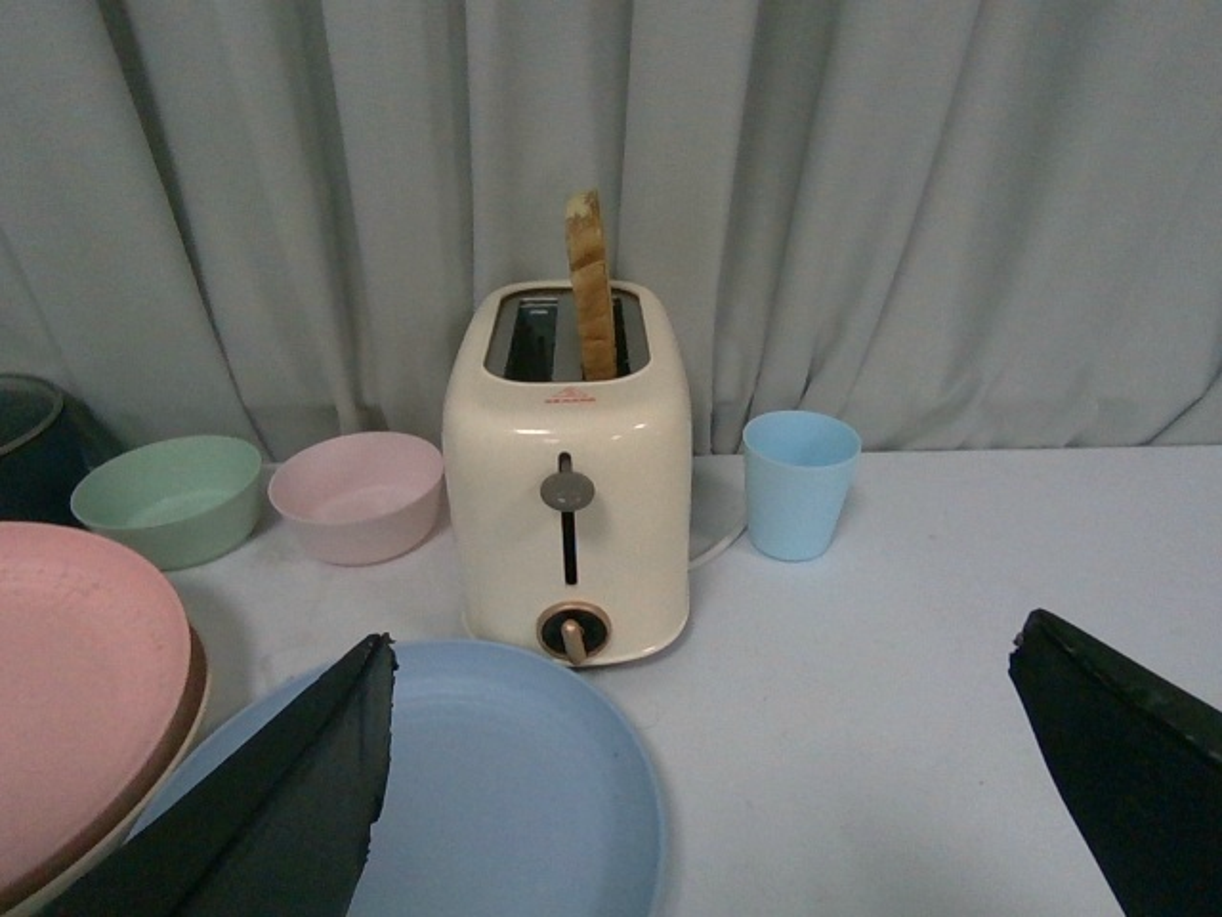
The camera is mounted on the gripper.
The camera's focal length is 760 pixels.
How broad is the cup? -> I'd estimate 0.067 m.
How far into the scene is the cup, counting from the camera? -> Roughly 0.478 m from the viewpoint.
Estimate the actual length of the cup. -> Somewhere around 0.104 m.
